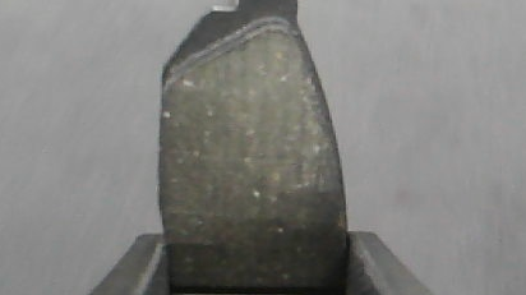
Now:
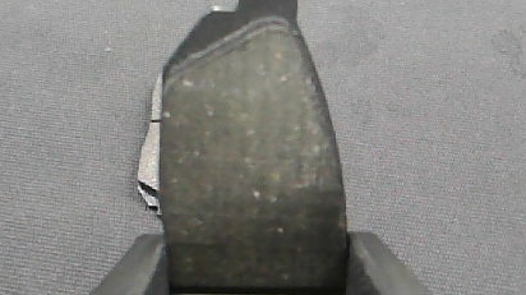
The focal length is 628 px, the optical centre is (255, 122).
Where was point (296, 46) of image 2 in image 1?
moved
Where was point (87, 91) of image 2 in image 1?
out of view
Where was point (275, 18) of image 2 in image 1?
moved
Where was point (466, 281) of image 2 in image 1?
[513, 140]
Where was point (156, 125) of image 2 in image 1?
hidden
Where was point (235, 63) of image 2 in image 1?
moved
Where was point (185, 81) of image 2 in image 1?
moved
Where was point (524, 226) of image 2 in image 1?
out of view
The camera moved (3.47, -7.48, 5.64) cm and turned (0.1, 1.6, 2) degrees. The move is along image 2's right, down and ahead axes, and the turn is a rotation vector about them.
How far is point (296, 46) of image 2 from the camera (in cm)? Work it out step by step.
Same point in image 1: it moved, so can't triangulate
Depth by eye ≈ 11.8 cm
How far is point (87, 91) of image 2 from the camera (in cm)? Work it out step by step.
Same point in image 1: out of view, so can't triangulate
Depth by eye ≈ 41.6 cm
